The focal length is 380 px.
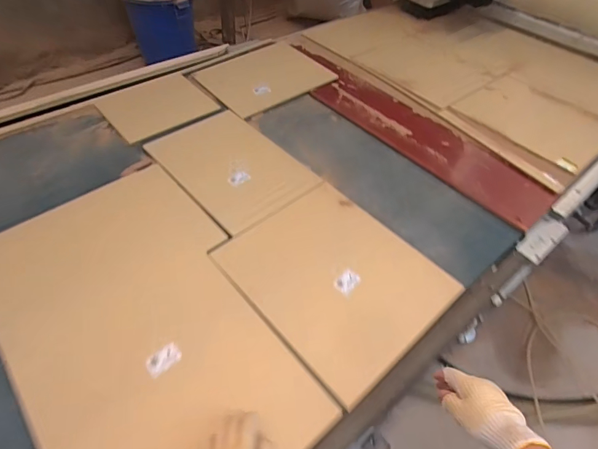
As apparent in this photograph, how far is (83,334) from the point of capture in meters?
0.680

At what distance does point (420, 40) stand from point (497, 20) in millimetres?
526

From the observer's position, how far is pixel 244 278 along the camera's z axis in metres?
0.861

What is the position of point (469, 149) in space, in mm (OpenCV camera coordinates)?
(534, -233, 1181)

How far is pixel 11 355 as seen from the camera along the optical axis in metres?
0.673

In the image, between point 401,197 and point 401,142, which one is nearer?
point 401,197

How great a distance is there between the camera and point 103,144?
1108 mm

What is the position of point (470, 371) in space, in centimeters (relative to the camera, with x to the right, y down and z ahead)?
(67.9, 58.0, 149.6)

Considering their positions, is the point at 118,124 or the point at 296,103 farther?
the point at 296,103

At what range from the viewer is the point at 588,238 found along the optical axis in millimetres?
1926

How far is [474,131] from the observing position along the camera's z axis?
1238 millimetres

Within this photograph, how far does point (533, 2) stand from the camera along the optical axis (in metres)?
1.788

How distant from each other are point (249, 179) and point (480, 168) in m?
0.691

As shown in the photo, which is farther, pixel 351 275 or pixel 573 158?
pixel 573 158

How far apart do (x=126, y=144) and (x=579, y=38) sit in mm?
1830

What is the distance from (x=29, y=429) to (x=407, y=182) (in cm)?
97.8

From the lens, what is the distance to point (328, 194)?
1.037 metres

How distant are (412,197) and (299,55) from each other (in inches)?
31.81

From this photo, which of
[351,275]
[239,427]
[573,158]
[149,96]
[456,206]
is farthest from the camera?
[149,96]

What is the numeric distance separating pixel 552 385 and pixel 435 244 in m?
0.965

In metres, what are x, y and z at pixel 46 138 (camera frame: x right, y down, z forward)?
(-0.733, -0.251, 1.095)

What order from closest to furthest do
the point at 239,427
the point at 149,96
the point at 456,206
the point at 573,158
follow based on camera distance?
the point at 239,427, the point at 456,206, the point at 573,158, the point at 149,96

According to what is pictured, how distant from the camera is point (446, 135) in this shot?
4.038 feet
